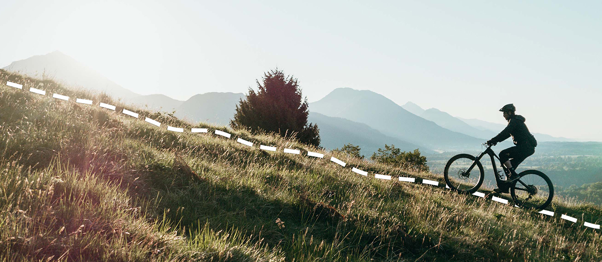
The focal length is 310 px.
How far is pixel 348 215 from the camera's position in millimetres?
5098

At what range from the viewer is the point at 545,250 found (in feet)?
19.6

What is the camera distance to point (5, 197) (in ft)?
9.43

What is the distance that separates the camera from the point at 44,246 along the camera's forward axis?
2430 millimetres

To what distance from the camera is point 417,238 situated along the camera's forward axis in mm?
4941

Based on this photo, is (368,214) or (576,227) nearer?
(368,214)

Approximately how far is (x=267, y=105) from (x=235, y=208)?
1634 cm

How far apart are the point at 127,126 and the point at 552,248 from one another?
968 centimetres

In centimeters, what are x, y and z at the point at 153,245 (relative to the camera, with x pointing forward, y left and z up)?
(279, 133, -104)

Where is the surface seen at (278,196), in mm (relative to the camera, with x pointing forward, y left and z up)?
(5188, 379, -1099)

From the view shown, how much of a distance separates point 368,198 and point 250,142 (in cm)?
563

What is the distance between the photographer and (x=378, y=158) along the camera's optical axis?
20.9m

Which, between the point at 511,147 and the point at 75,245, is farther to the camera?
the point at 511,147

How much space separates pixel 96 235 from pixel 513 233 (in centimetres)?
679

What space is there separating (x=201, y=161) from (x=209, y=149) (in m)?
1.63

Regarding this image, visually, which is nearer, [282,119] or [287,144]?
[287,144]

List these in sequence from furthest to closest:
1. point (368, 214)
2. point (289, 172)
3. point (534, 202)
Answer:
point (534, 202) > point (289, 172) > point (368, 214)

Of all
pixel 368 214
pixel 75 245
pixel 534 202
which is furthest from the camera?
pixel 534 202

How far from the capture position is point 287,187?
5.74 metres

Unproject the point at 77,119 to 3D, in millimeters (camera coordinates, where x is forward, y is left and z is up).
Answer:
(6582, 4773, 247)

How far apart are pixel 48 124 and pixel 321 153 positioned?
8.38 m

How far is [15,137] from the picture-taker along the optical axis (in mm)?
4617

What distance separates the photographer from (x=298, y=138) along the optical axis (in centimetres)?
1884
